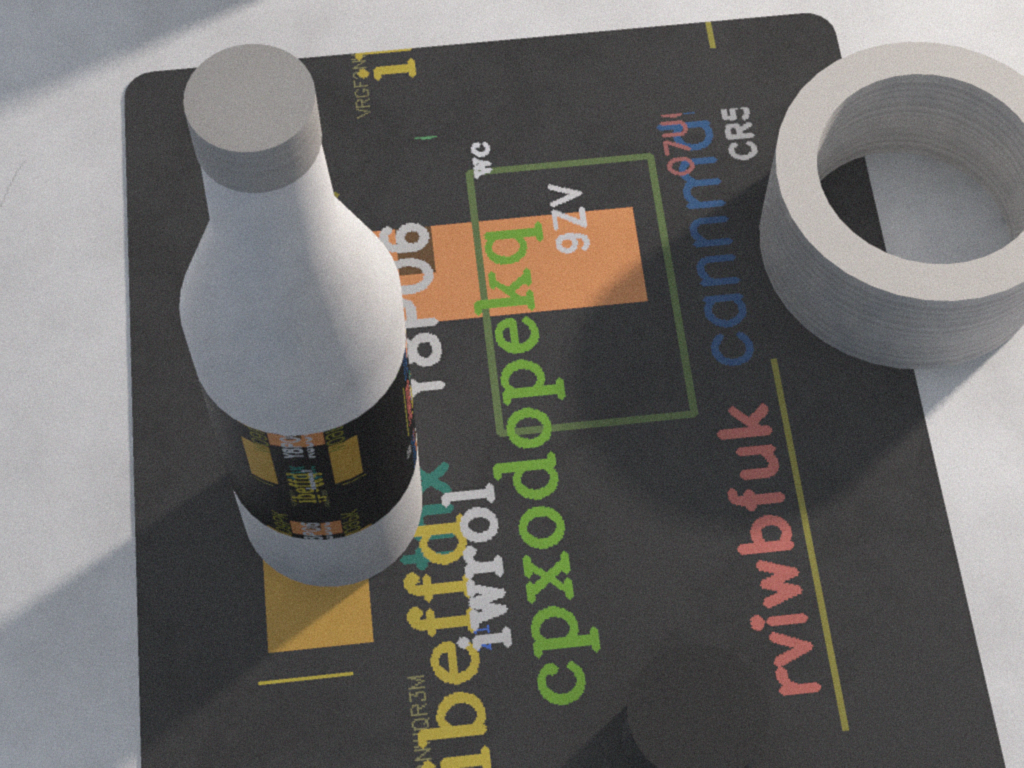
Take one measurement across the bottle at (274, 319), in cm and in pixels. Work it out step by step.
True size ≈ 5.9 cm
Edges: (188, 346), (399, 282)
Size in pixels = √((399 − 188)² + (346 − 282)²) = 220 px
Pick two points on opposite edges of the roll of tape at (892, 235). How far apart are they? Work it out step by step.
True size ≈ 11.2 cm
Edges: (892, 43), (892, 366)
Size in pixels = 366 − 43 = 323 px
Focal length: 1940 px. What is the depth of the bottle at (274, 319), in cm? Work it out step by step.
Depth = focal length × true size ÷ size in pixels = 1940 × 5.9 ÷ 220 = 52.0 cm
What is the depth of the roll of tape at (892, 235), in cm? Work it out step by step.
Depth = focal length × true size ÷ size in pixels = 1940 × 11.2 ÷ 323 = 67.3 cm
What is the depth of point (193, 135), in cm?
44.3
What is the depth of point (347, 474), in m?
0.56
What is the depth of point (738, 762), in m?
0.58
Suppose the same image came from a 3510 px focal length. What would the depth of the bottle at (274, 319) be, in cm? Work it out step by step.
Depth = focal length × true size ÷ size in pixels = 3510 × 5.9 ÷ 220 = 94.1 cm
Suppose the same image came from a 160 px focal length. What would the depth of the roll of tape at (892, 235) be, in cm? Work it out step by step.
Depth = focal length × true size ÷ size in pixels = 160 × 11.2 ÷ 323 = 5.5 cm
